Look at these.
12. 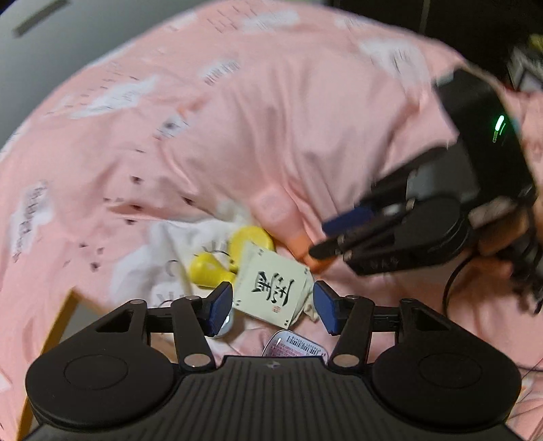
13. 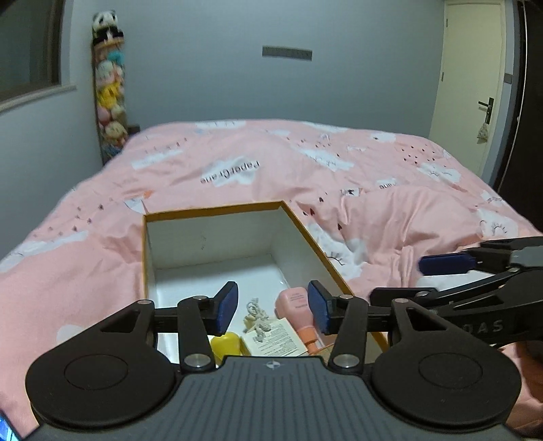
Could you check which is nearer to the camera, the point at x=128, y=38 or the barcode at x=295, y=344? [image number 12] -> The closer one is the barcode at x=295, y=344.
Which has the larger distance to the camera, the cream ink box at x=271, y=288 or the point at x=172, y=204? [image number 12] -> I think the point at x=172, y=204.
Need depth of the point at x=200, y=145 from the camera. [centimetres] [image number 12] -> The depth is 28.5 centimeters.
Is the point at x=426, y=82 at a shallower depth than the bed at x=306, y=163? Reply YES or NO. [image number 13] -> NO.
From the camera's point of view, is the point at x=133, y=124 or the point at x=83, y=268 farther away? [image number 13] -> The point at x=133, y=124 is more distant.
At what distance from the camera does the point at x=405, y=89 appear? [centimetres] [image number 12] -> I'd estimate 23.3 centimeters.
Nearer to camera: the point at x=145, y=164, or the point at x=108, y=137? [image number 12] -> The point at x=145, y=164 is closer.
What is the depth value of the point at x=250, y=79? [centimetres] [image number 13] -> The point at x=250, y=79 sits about 180.2 centimeters away.
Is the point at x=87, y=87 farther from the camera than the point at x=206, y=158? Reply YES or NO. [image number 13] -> YES.
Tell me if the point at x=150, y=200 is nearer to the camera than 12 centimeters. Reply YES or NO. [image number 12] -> NO.
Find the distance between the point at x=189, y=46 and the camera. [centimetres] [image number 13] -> Depth: 156.1 centimeters.
